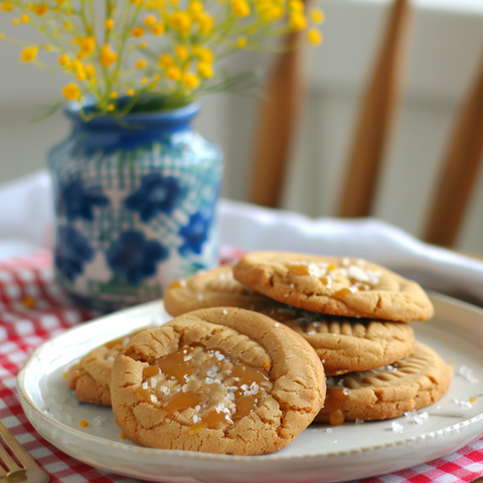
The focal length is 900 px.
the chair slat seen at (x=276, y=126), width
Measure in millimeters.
30 millimeters or so.
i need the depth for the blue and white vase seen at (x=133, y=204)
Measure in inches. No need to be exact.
It's roughly 18 inches from the lens.
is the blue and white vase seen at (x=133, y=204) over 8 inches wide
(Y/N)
N
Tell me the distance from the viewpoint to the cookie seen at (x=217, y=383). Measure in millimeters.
346 millimeters.
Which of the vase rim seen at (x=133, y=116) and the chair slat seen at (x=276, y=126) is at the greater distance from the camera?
The chair slat, it's more distant.
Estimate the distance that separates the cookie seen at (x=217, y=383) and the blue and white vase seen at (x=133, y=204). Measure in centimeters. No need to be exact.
They're about 15 centimeters apart.
